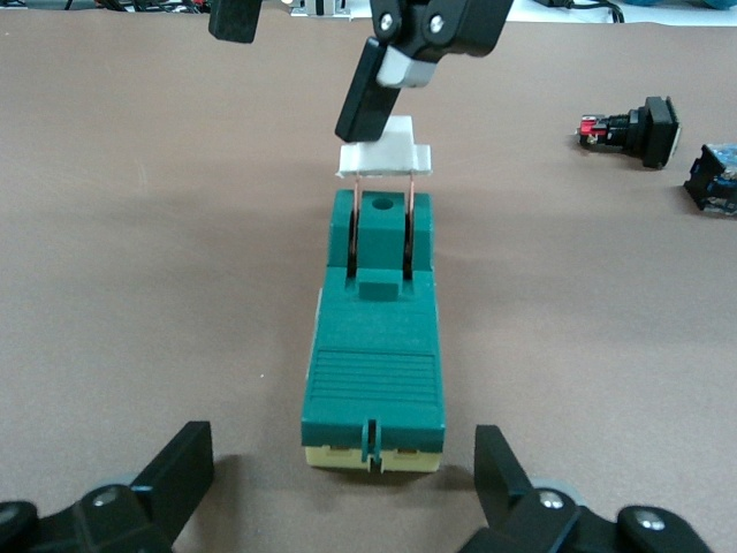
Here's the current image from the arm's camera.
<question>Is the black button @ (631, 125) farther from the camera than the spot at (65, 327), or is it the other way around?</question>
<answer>the black button @ (631, 125)</answer>
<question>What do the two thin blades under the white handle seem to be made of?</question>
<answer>Copper-coloured metal</answer>
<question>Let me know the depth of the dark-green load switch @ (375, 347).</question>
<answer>14.6 cm</answer>
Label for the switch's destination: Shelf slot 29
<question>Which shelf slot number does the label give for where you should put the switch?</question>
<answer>The label gives shelf slot 29.</answer>
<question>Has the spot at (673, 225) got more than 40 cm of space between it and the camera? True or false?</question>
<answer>false</answer>
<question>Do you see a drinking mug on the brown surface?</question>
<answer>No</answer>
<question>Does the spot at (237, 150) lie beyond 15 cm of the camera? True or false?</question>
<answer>true</answer>
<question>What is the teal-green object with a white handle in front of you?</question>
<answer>A knife switch</answer>
